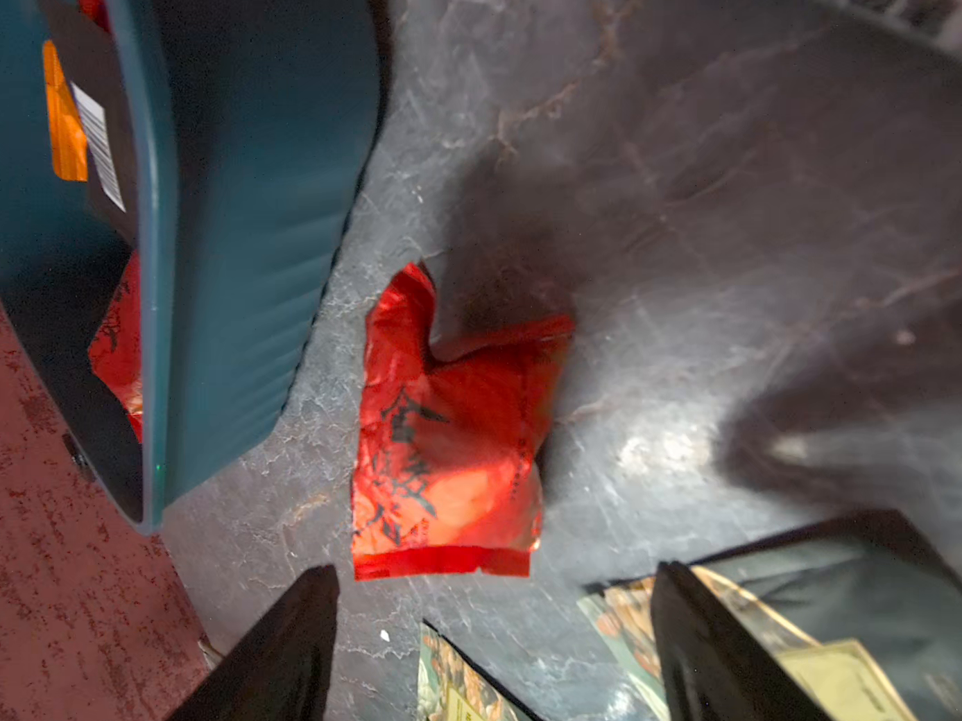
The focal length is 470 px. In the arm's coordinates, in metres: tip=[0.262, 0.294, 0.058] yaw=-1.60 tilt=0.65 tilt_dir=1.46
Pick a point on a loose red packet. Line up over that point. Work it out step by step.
Loose red packet: pixel (451, 439)
Spot straight below the gripper: (594, 469)
Error right in the picture ≈ -0.018 m
Error up in the picture ≈ 0.023 m
Picture right, in the arm's axes = (cos(yaw), sin(yaw)) = (cos(-1.60), sin(-1.60)) = (-0.029, -1.000)
Picture up, in the arm's axes = (-sin(yaw), cos(yaw)) = (1.000, -0.029)
Move = error right × picture right + error up × picture up = -0.018 × (-0.029, -1.000) + 0.023 × (1.000, -0.029) = (0.024, 0.017) m
Goal = tip + move = (0.262, 0.294) + (0.024, 0.017) = (0.286, 0.311) m
Distance to move = √(0.024² + 0.017²) = 0.029 m
Lined up before the move (within 0.02 m)? 0.029 ≥ 0.02, so no
